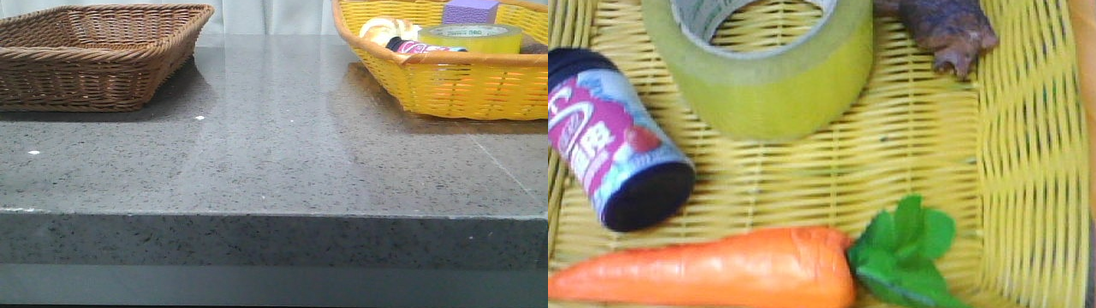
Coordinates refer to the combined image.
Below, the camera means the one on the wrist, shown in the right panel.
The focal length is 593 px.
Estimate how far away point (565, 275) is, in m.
0.265
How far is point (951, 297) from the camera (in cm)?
25.0
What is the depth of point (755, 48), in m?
0.337
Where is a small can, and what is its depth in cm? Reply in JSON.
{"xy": [607, 135], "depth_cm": 26.1}
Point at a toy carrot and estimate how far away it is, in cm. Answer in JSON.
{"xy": [704, 271], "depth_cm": 25.3}
